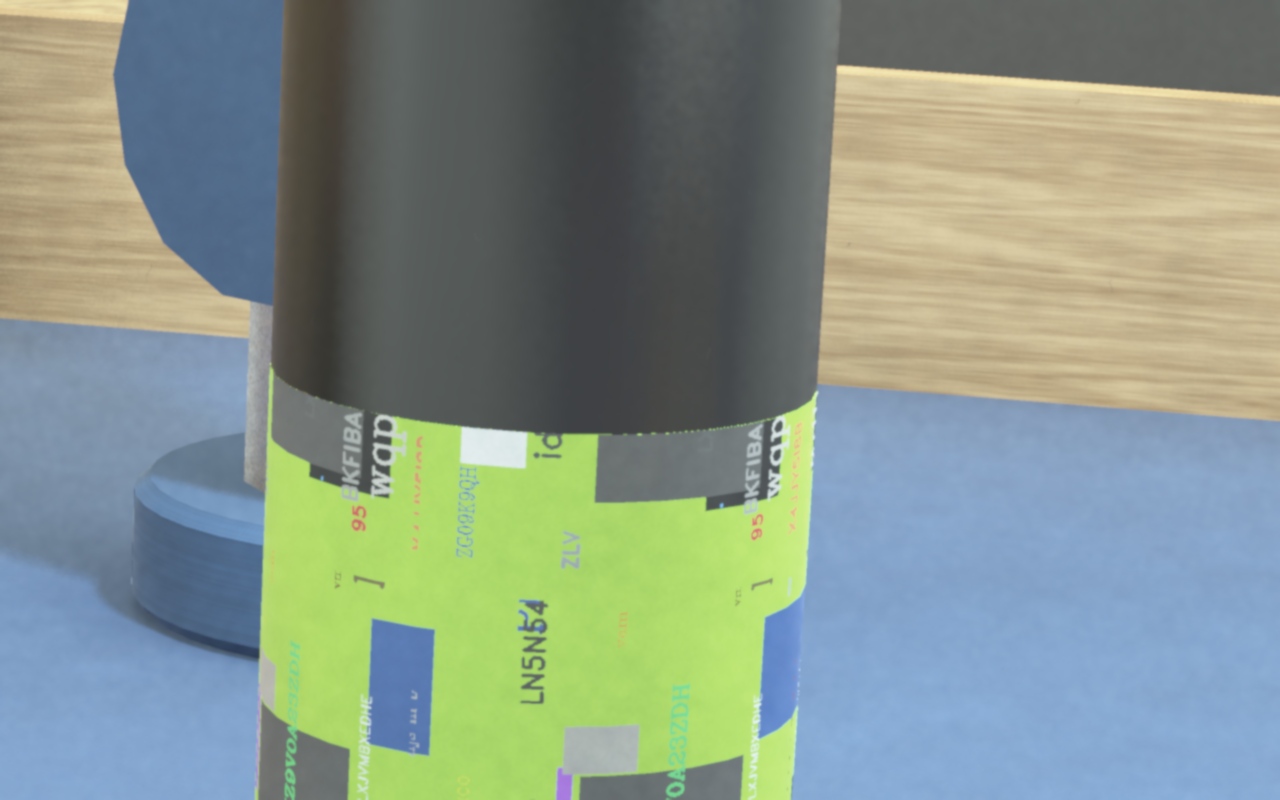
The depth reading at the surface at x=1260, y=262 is 1.41 metres.
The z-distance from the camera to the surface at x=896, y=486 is 1.30 metres.
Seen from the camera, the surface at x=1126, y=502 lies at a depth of 1.29 metres.
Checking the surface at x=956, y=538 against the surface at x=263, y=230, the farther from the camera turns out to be the surface at x=956, y=538.
